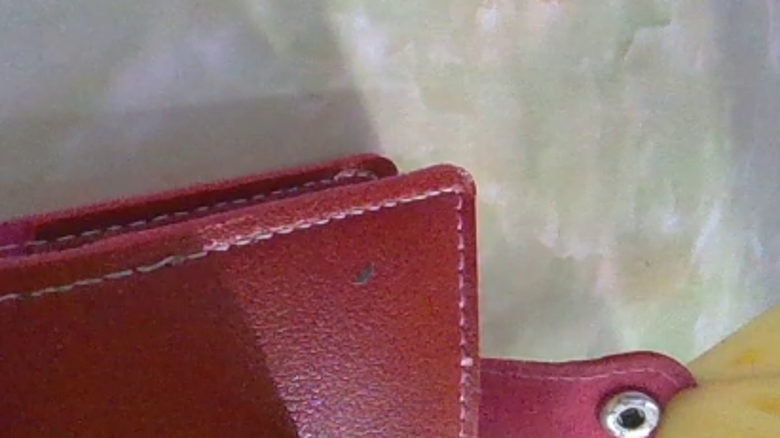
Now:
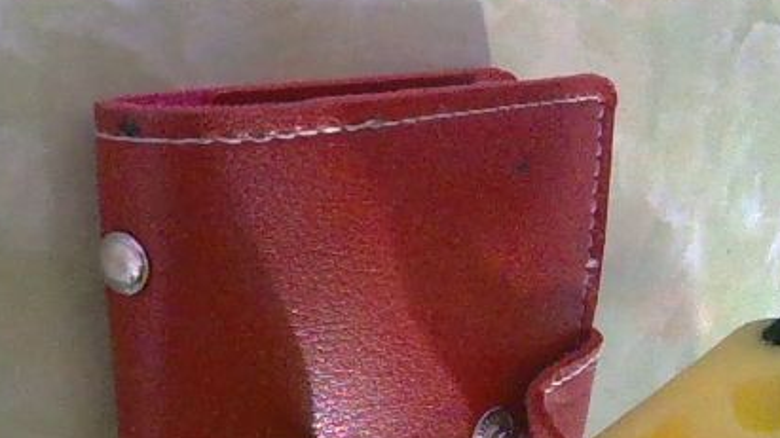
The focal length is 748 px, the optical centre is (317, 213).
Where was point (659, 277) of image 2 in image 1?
[569, 314]
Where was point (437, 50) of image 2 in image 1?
[245, 164]
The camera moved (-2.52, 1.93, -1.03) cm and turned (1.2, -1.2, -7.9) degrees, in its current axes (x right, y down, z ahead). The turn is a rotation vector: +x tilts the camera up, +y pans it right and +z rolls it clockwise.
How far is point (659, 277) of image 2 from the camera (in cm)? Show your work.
Match in image 1: (569, 314)
Lens distortion: small
Without the rotation = (569, 314) rotated by (-1.2, 1.2, 7.9) degrees = (570, 366)
Parallax in x = 570 − 659 = -89 px
Pixels from centre = 570 − 317 = 253 px
Depth = (focal length × move right − pixels from centre × move ahead) ÷ parallax = (748 × (-2.52) − 253 × (-1.03)) ÷ (-89) = (-1884.96 − (-260.59)) ÷ (-89) = -1624.37 ÷ (-89) = 18.3 cm
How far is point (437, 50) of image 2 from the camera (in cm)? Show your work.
Match in image 1: (245, 164)
Lens distortion: small
Without the rotation = (245, 164) rotated by (-1.2, 1.2, 7.9) degrees = (267, 171)
Parallax in x = 267 − 437 = -170 px
Pixels from centre = 267 − 317 = -50 px
Depth = (focal length × move right − pixels from centre × move ahead) ÷ parallax = (748 × (-2.52) − (-50) × (-1.03)) ÷ (-170) = (-1884.96 − 51.5) ÷ (-170) = -1936.46 ÷ (-170) = 11.4 cm
